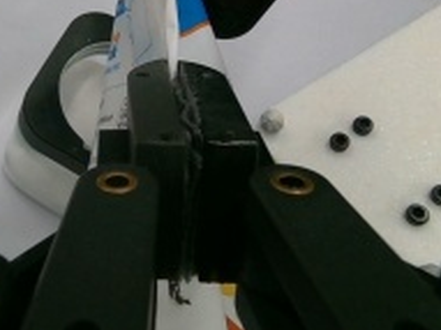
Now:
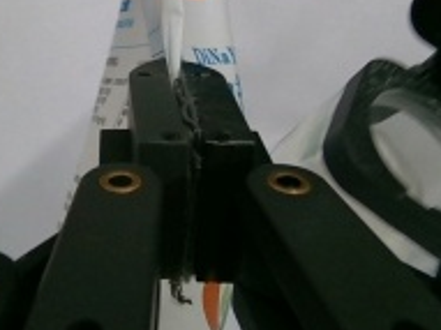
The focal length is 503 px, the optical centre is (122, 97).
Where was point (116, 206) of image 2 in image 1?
on the gripper
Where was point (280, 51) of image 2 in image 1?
out of view
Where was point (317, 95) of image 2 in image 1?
hidden
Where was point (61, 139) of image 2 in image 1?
out of view
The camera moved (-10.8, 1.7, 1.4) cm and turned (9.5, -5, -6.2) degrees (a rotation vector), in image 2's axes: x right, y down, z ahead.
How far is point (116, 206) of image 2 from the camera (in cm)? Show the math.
Match in image 1: it moves with the camera, so can't triangulate
Depth by eye: about 7.0 cm
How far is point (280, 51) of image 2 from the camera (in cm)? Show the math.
Match in image 1: out of view, so can't triangulate
Depth by eye: about 33.1 cm
